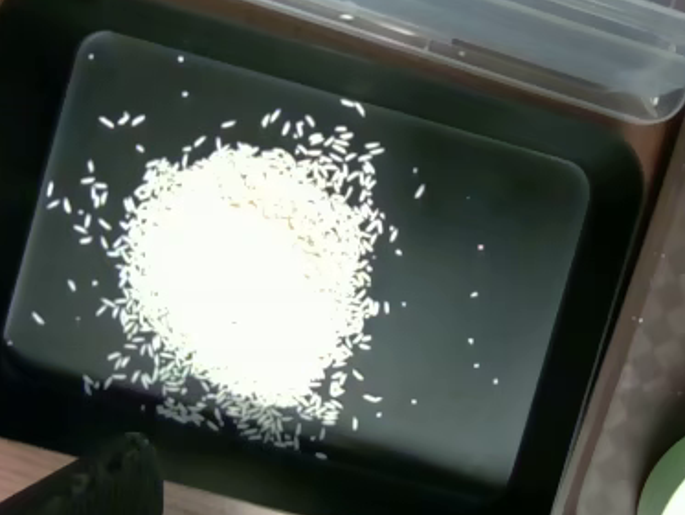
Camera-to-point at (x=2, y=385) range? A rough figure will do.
I'd estimate 294 mm.
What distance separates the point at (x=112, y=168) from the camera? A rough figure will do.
It's 288 mm away.
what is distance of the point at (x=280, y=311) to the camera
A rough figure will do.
It's 282 mm away.
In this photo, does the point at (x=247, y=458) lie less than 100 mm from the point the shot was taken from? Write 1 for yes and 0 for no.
0
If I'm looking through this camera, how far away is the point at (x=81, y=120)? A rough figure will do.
That's 289 mm.
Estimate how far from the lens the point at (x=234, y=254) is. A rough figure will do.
It's roughly 283 mm from the lens.
